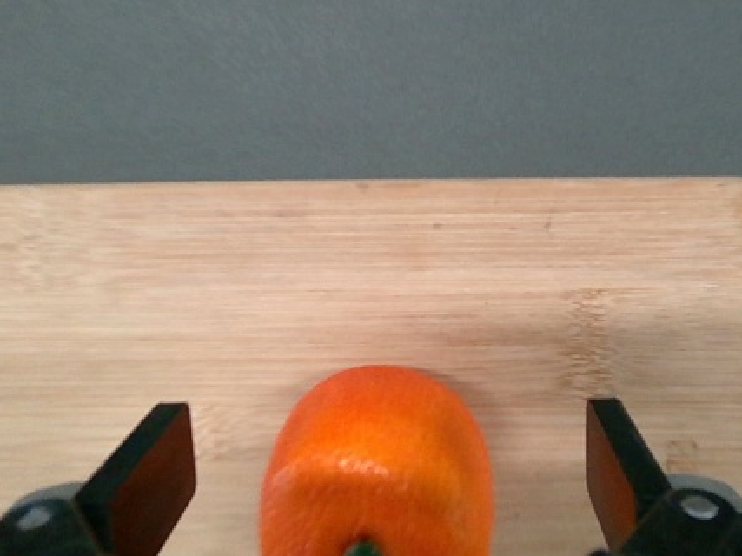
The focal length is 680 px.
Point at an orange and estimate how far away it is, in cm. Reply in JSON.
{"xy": [377, 504], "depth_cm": 16.3}
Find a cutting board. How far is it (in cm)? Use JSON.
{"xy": [44, 311], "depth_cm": 22.3}
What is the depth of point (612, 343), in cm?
21.7
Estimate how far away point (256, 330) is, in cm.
22.1
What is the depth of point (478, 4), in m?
0.228
